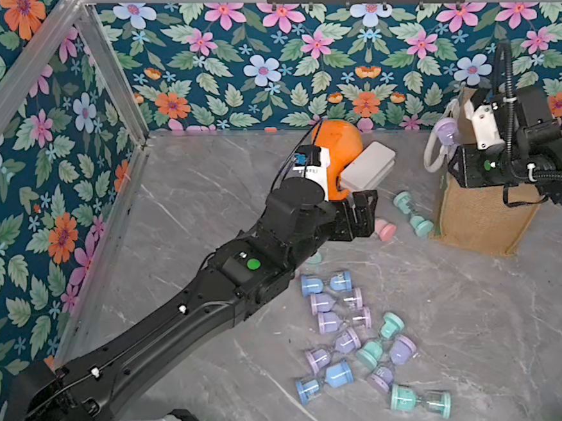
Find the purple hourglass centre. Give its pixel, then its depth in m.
(318, 358), 0.832 m
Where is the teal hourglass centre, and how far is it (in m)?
(392, 323), 0.883 m
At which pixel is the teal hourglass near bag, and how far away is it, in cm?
(402, 199), 105.0 cm
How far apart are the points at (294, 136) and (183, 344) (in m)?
0.74
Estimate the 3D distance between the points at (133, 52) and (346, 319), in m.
0.76
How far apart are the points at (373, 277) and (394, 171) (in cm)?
28.9
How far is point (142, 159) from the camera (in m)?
1.20
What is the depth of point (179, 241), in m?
1.03
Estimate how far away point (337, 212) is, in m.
0.67
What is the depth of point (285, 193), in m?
0.57
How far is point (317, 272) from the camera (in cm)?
97.9
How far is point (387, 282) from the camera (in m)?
0.96
